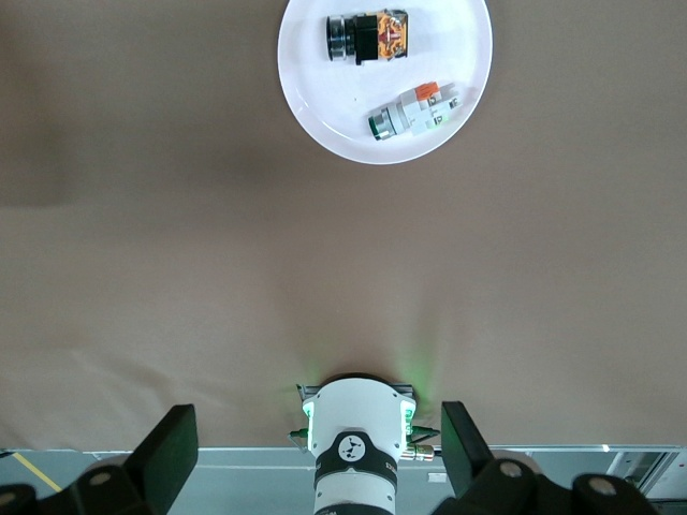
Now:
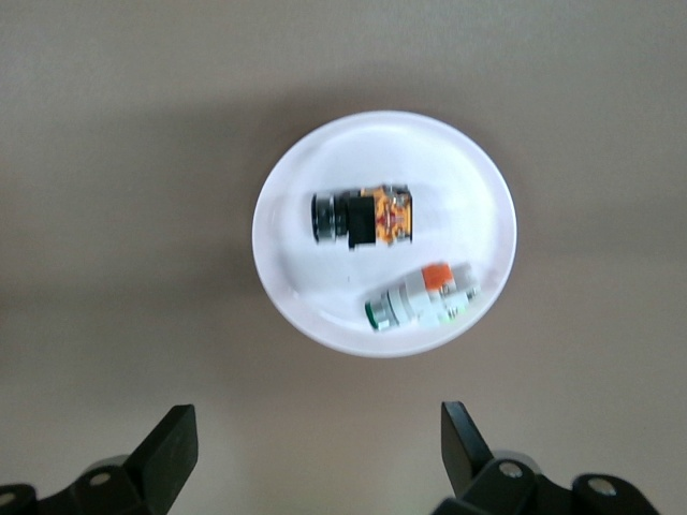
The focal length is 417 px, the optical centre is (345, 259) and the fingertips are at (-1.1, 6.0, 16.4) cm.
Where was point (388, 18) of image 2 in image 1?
out of view
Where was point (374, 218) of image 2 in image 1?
[376, 36]
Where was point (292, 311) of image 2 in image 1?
[311, 129]
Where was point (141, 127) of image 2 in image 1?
out of view
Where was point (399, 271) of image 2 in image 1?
[397, 92]
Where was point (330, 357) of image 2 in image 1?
[341, 168]
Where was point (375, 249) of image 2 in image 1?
[377, 65]
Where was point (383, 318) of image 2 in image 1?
[384, 128]
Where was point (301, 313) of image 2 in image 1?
[318, 131]
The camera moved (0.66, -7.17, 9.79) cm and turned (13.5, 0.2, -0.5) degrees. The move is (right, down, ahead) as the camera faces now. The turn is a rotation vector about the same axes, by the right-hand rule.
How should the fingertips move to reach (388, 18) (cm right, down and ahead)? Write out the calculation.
Same point in image 1: out of view, so can't triangulate
Depth by eye ≈ 25.0 cm
Right of the camera ≈ 2.6 cm
Down from the camera ≈ -14.6 cm
Offset = (right, down, depth) - fingertips = (2.6, -14.6, 25.0) - (-1.1, 6.0, 16.4) = (3.7, -20.6, 8.6) cm
Is that point where the fingertips would close? no
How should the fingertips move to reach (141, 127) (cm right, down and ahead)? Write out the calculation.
Same point in image 1: out of view, so can't triangulate
Depth by eye ≈ 28.3 cm
Right of the camera ≈ -14.1 cm
Down from the camera ≈ -9.1 cm
Offset = (right, down, depth) - fingertips = (-14.1, -9.1, 28.3) - (-1.1, 6.0, 16.4) = (-13.0, -15.1, 11.9) cm
Is that point where the fingertips would close? no
